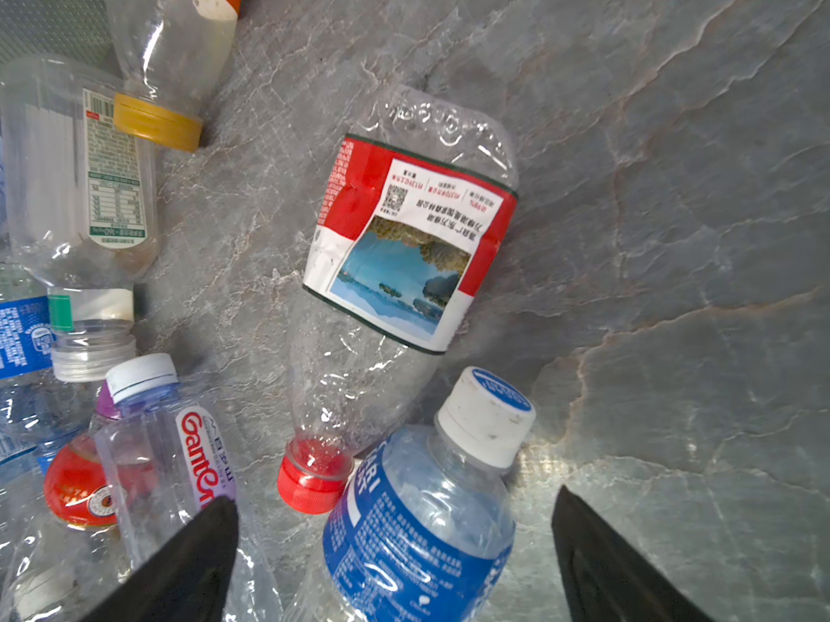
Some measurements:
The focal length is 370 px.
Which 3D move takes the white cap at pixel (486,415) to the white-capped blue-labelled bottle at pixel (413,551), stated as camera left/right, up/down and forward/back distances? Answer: left 2.5 cm, down 4.0 cm, back 0.6 cm
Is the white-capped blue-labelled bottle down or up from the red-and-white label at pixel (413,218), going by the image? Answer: down
